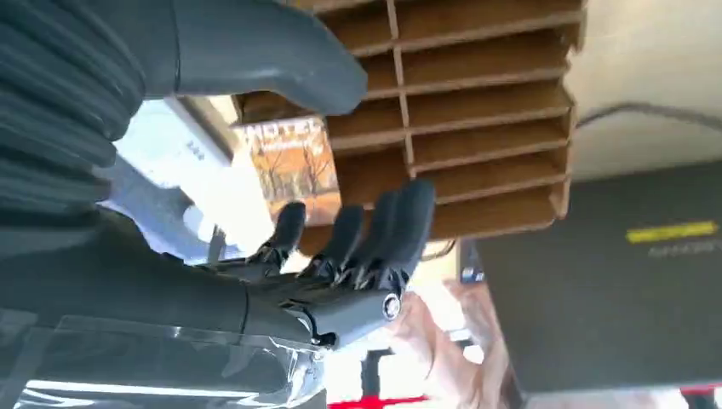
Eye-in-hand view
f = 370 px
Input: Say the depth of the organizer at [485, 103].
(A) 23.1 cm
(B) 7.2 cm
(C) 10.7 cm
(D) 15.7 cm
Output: A
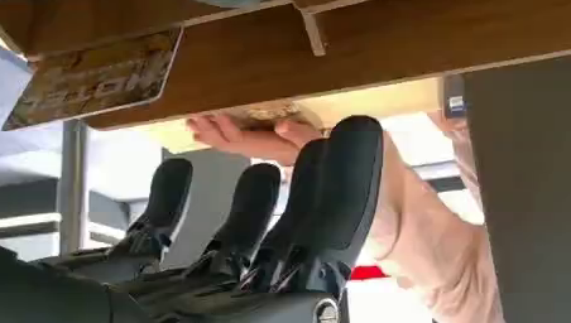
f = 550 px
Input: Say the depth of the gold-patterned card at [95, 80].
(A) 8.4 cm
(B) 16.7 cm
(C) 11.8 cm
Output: B
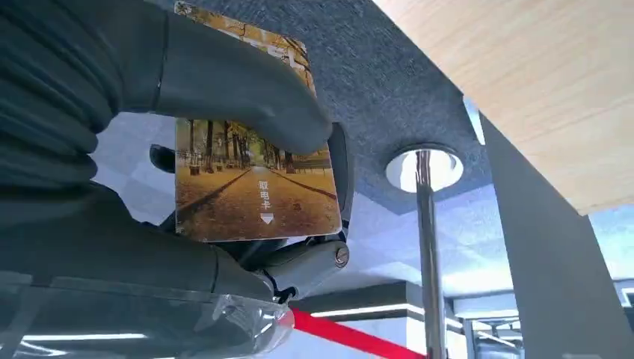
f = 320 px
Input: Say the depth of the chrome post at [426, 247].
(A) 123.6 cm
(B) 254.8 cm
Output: A
